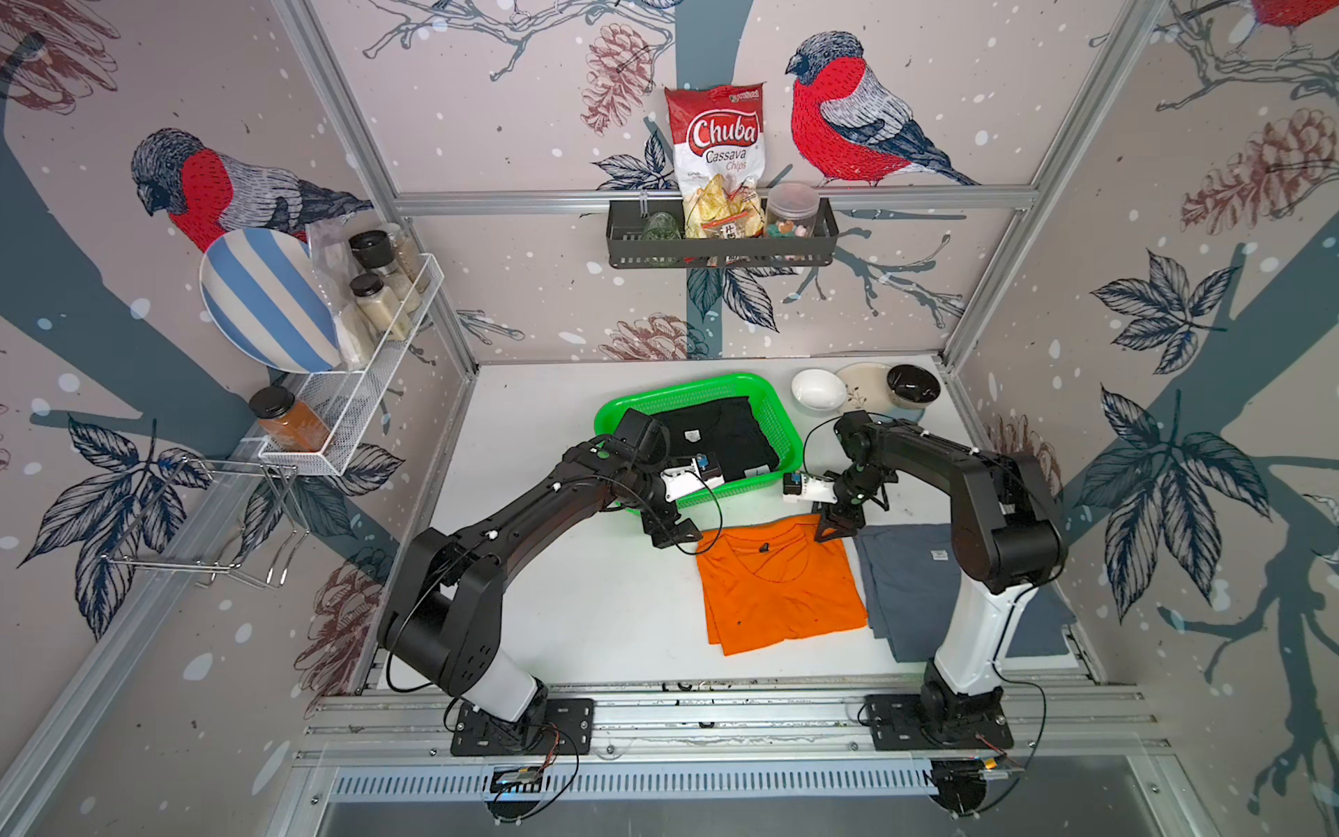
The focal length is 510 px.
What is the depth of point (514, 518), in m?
0.51
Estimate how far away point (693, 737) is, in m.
0.74
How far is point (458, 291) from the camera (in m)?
1.11
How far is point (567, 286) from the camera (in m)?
1.13
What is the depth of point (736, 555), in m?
0.90
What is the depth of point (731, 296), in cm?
118.2
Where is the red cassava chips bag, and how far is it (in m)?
(722, 197), 0.841 m
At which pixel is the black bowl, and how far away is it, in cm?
(910, 386), 113.0 cm
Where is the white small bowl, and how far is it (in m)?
(819, 389), 1.130 m
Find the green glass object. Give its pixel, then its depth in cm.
(662, 224), 91.6 cm
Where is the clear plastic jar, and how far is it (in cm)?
(793, 205), 83.9 cm
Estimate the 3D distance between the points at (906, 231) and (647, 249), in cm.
56.0
